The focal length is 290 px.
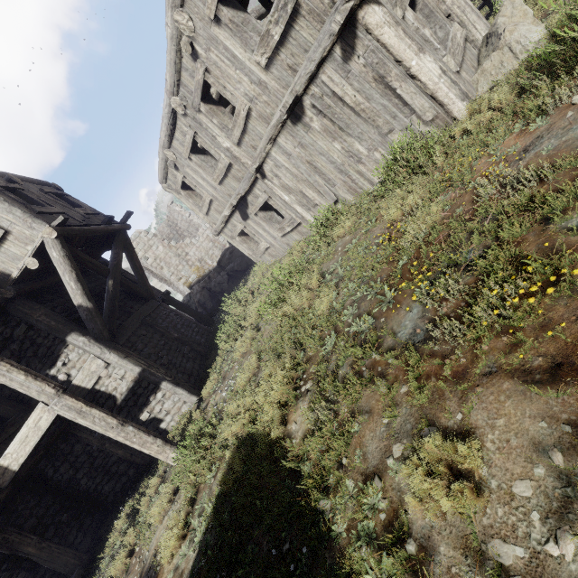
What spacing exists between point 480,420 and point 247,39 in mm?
7087

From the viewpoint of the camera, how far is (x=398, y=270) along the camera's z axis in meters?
3.89

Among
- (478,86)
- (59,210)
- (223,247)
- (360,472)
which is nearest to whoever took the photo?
(360,472)

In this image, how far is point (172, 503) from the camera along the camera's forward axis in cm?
570

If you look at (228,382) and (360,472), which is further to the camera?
(228,382)

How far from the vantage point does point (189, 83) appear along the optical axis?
7.12 metres

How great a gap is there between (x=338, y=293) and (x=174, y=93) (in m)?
6.86

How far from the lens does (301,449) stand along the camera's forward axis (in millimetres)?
3285

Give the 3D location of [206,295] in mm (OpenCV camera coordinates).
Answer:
(-5455, 447, 19078)

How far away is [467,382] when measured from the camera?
2.26m

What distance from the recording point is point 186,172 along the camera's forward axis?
33.4 feet

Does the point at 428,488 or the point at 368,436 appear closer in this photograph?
the point at 428,488

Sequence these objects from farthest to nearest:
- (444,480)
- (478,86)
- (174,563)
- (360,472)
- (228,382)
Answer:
1. (228,382)
2. (478,86)
3. (174,563)
4. (360,472)
5. (444,480)

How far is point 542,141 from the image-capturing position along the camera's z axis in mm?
3164

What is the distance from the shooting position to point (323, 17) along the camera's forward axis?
4.79 m

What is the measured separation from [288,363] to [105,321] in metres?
6.76

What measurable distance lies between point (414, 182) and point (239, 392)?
5039 mm

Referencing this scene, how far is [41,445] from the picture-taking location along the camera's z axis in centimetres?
748

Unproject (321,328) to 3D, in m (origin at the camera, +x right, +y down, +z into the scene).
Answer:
(0.52, 0.63, 4.64)

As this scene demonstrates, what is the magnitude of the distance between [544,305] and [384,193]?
4.15 metres

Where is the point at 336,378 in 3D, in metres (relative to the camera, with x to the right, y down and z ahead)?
(0.61, 1.15, 3.70)

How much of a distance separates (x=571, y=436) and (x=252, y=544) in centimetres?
321
